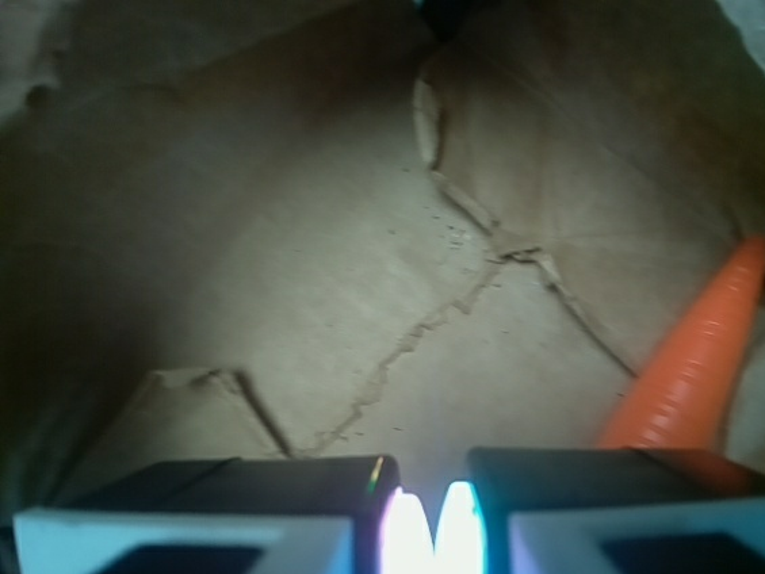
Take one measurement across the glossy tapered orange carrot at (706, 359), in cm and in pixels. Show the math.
True size ≈ 2.5 cm
Edges: (667, 333), (737, 380)
Apparent size = √((737 − 667)² + (380 − 333)²) = 84 px
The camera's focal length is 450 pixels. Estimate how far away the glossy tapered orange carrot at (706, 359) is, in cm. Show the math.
Distance = focal length × true size / apparent size = 450 × 2.5 / 84 = 13.4 cm
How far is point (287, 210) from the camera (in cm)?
15.9
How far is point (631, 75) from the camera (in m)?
0.14
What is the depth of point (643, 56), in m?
0.13
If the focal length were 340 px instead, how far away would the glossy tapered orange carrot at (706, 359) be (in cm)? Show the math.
Distance = focal length × true size / apparent size = 340 × 2.5 / 84 = 10.1 cm
